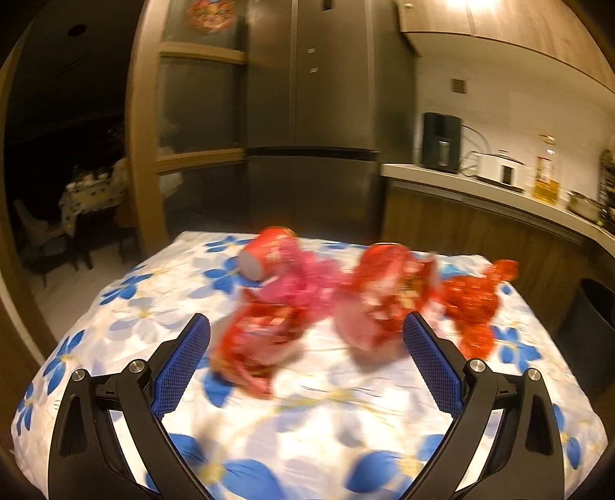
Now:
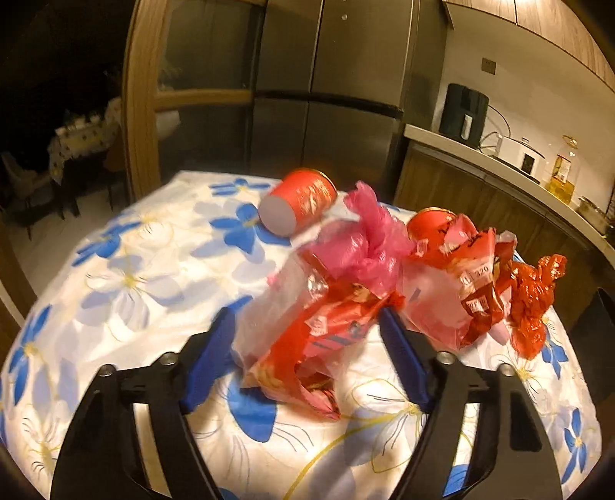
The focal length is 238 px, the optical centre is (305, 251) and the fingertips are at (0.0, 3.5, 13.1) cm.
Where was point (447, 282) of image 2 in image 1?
[360, 300]
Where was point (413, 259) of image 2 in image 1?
[340, 287]
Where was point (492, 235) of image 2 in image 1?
[399, 260]
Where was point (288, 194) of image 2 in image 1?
[256, 248]
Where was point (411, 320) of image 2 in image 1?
[344, 334]
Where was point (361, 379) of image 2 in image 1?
[296, 374]
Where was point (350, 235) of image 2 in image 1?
[285, 275]
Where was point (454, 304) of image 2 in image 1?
[365, 316]
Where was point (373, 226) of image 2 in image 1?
[301, 266]
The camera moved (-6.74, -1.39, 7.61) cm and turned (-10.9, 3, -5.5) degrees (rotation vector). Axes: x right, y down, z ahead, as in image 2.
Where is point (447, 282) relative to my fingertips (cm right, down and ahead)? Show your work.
Same point in image 1: (360, 300)
Lens distortion: too large to triangulate
Depth ≈ 15.2 cm
Right of the camera ≈ 10.4 cm
Down from the camera ≈ 2.2 cm
Offset = (right, down, depth) − fingertips = (10.4, 2.2, 15.2) − (0.0, 3.5, 13.1) = (10.4, -1.3, 2.1) cm
Between the fingers? no
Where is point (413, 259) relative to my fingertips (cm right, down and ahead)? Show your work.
Same point in image 1: (340, 287)
Lens distortion: too large to triangulate
Depth ≈ 18.8 cm
Right of the camera ≈ 9.1 cm
Down from the camera ≈ 0.7 cm
Offset = (right, down, depth) − fingertips = (9.1, 0.7, 18.8) − (0.0, 3.5, 13.1) = (9.1, -2.8, 5.7) cm
Between the fingers? no
